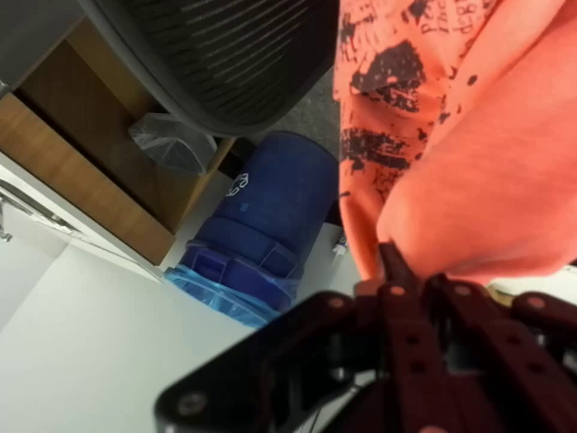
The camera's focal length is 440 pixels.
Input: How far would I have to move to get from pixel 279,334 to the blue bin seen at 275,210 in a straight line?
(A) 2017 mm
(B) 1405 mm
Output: (A)
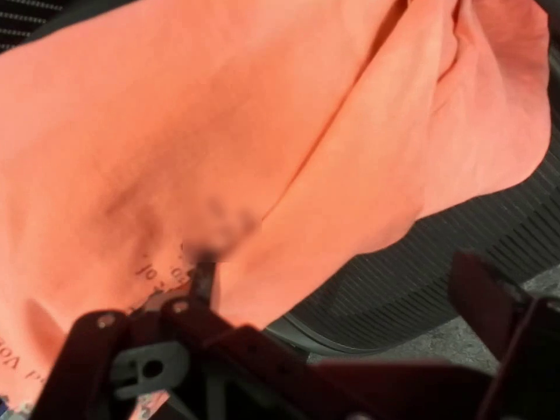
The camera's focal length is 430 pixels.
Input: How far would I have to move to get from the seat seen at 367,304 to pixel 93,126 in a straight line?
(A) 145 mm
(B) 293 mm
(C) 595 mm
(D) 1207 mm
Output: (C)
